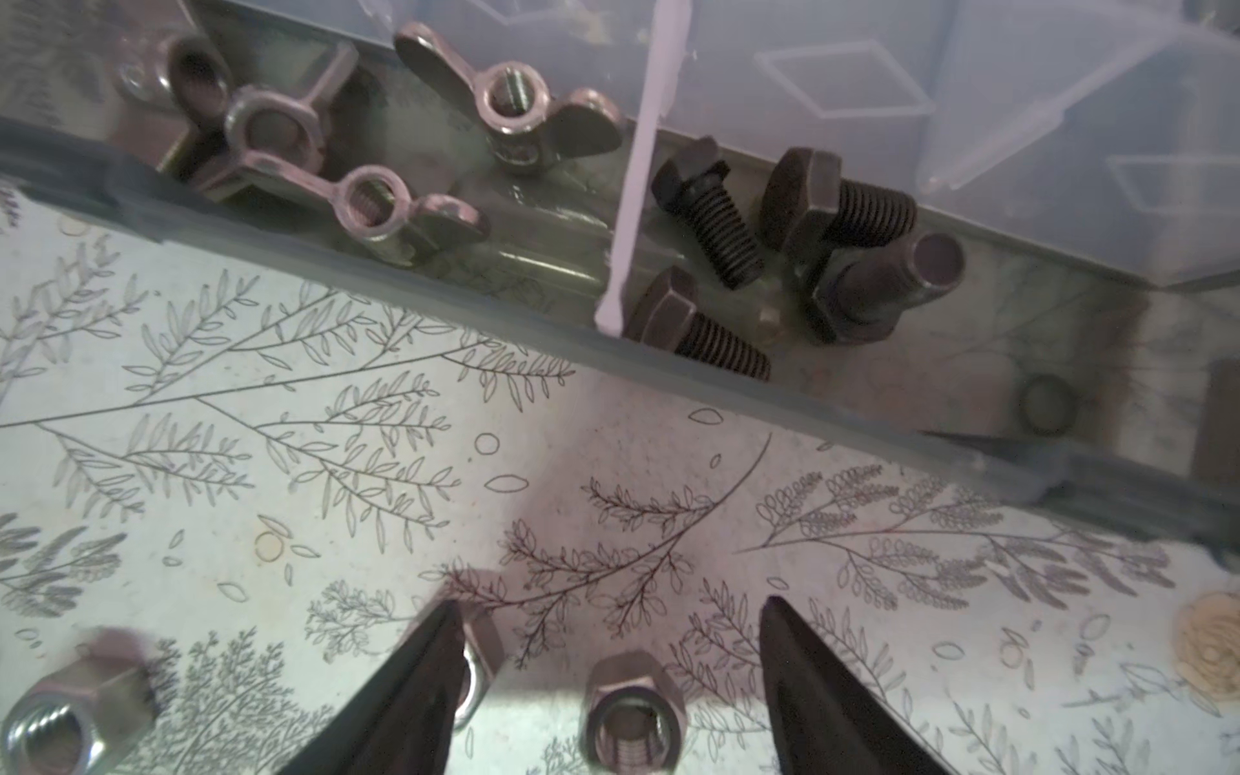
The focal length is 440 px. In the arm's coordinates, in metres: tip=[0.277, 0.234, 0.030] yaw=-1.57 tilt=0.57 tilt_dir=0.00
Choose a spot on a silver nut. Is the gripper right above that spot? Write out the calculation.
Silver nut: pixel (635, 712)
Going straight down, the gripper lands at: (615, 593)
Offset right in the picture ≈ 0.005 m
Offset up in the picture ≈ -0.028 m
Picture right, in the arm's axes = (cos(yaw), sin(yaw)) = (cos(-1.57), sin(-1.57)) = (0.001, -1.000)
Picture up, in the arm's axes = (-sin(yaw), cos(yaw)) = (1.000, 0.001)
Move = offset right × picture right + offset up × picture up = 0.005 × (0.001, -1.000) + (-0.028) × (1.000, 0.001) = (-0.028, -0.005) m
Goal = tip + move = (0.277, 0.234) + (-0.028, -0.005) = (0.249, 0.229) m
Length of the move = √((-0.028)² + (-0.005)²) = 0.028 m
Lined up (within 0.02 m)? 0.028 ≥ 0.02, so no
